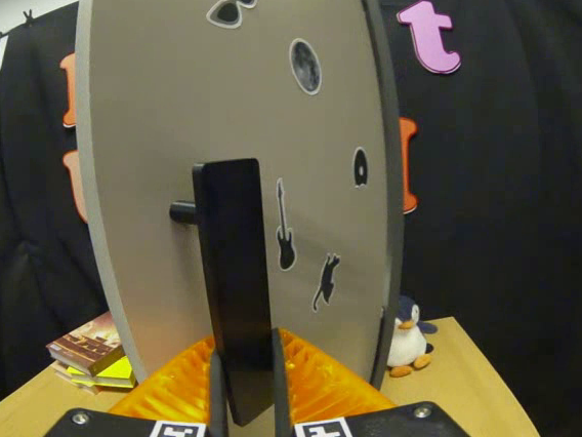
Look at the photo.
Is the wooden table located at (469, 398) nearer than 0.2 m to the camera or not? Write 1 for yes and 0 for no. Answer: 0
How far does the small penguin plush located at (408, 339) lie from the point of view of this shot? Answer: Approximately 0.661 m.
what is distance of the point at (418, 386) to the camera Answer: Approximately 0.587 m.
how far apart the wooden table located at (469, 398) and the small penguin plush located at (408, 339) Answer: Approximately 0.221 m.
Say the depth of the point at (409, 113). Answer: Approximately 0.820 m.
Judging from the image, how far is the point at (409, 113) from the point at (474, 225)? Answer: Approximately 0.406 m.
